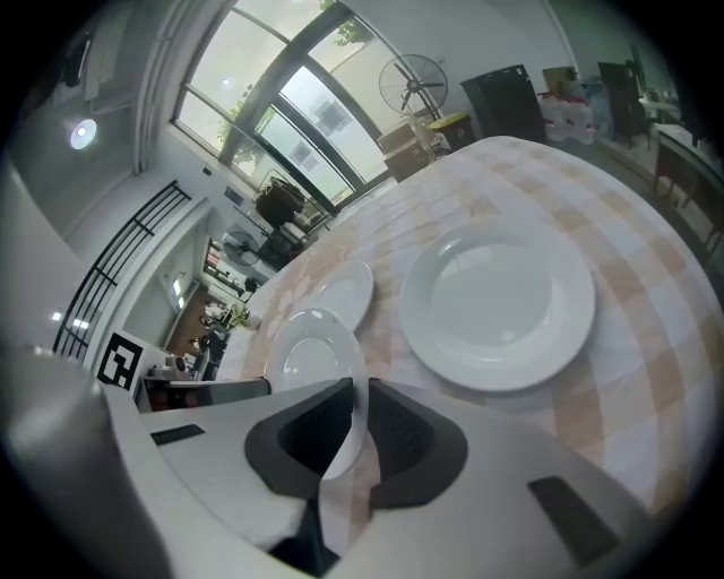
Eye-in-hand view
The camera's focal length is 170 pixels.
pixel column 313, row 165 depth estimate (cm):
255.4
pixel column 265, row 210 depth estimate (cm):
273.3
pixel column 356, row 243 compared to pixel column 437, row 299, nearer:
pixel column 437, row 299
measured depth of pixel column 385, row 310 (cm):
17.9
